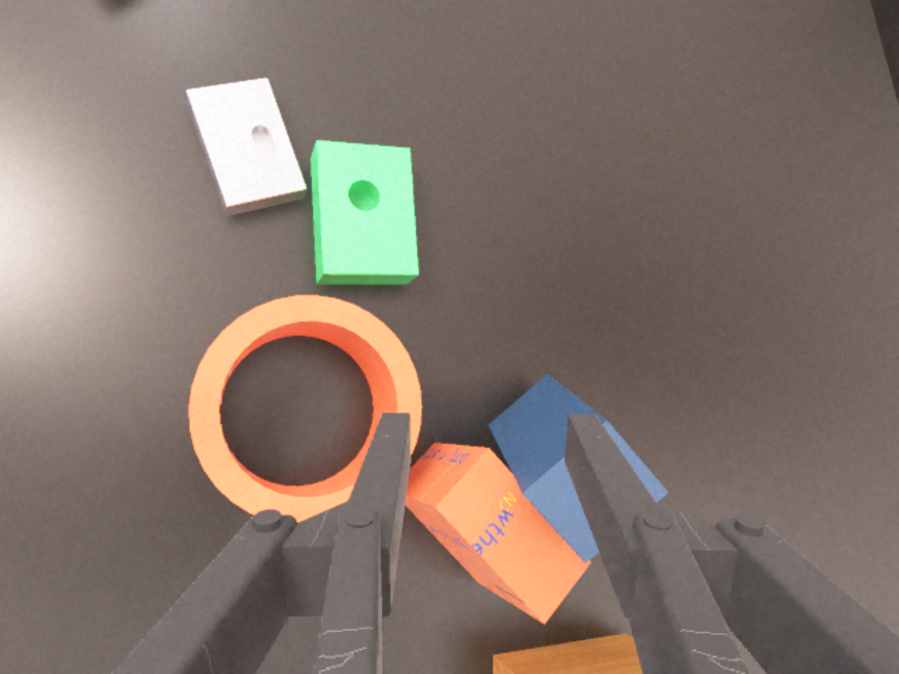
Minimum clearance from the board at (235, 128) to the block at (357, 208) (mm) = 5
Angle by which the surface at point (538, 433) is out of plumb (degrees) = 0
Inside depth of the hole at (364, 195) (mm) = 15
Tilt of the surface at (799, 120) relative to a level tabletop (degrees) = 0
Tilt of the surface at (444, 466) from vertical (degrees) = 0
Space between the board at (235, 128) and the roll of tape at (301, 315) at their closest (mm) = 55
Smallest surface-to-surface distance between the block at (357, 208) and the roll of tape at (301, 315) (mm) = 17
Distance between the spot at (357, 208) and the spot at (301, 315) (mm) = 83
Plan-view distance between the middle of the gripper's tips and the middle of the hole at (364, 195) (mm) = 119
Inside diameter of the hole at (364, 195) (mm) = 17
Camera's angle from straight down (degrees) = 22
